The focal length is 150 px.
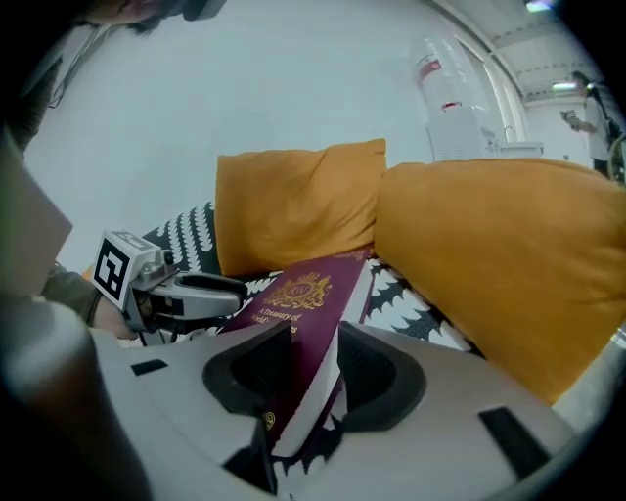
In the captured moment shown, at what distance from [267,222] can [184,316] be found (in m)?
0.26

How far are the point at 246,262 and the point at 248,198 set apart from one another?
16.7 cm

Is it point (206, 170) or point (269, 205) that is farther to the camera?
point (206, 170)

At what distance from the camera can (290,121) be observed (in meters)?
0.46

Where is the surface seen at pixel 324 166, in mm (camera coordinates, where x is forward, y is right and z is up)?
(334, 24, 205)

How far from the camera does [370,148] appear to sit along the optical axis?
34.6 centimetres

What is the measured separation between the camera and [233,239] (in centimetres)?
35.4

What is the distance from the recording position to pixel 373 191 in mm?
311

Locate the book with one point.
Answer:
(303, 294)

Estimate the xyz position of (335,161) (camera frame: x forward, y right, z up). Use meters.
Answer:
(0.336, 0.054, 0.221)

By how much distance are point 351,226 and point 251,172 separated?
0.942 ft

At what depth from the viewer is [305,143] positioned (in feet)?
1.64

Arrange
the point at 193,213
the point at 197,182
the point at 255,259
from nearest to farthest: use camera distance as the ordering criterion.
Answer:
the point at 255,259 → the point at 193,213 → the point at 197,182

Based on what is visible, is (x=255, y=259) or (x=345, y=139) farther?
(x=345, y=139)

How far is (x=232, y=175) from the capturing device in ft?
1.13

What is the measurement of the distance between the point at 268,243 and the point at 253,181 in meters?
0.16

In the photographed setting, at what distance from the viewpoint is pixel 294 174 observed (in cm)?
33.3

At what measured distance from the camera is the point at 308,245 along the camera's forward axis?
0.34m
